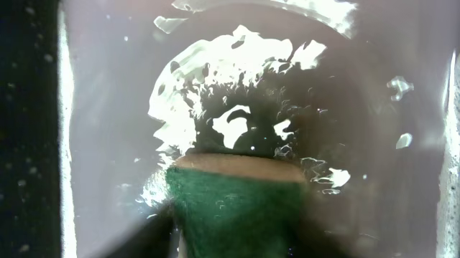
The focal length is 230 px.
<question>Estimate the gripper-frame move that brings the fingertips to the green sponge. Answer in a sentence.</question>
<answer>In gripper coordinates, the offset from the fingertips to the green sponge is 0.3 centimeters right, 1.5 centimeters up and 1.5 centimeters back.</answer>
